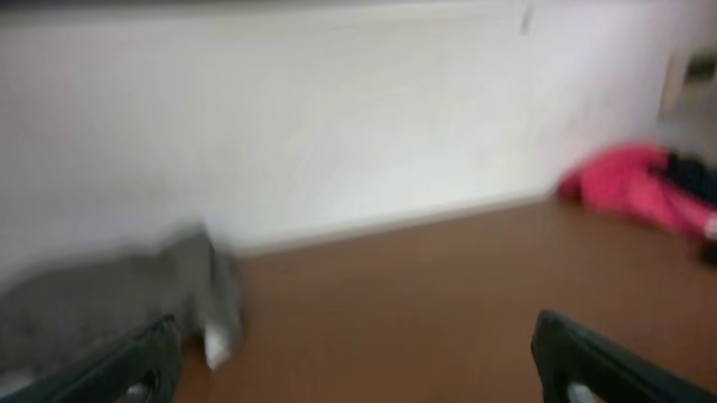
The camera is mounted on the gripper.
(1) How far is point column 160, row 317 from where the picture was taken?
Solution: Roughly 14.5 inches.
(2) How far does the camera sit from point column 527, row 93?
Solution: I'd say 26.4 inches.
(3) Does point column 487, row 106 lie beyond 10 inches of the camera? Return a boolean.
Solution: true
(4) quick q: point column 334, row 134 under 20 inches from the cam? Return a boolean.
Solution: false
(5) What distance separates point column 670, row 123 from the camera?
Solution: I'd say 30.6 inches.
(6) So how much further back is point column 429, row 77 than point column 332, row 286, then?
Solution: Looks like 4.7 inches.
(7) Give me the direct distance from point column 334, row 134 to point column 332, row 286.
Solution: My estimate is 9.9 inches.
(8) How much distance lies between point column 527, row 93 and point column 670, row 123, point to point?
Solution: Best guess: 14.9 inches.
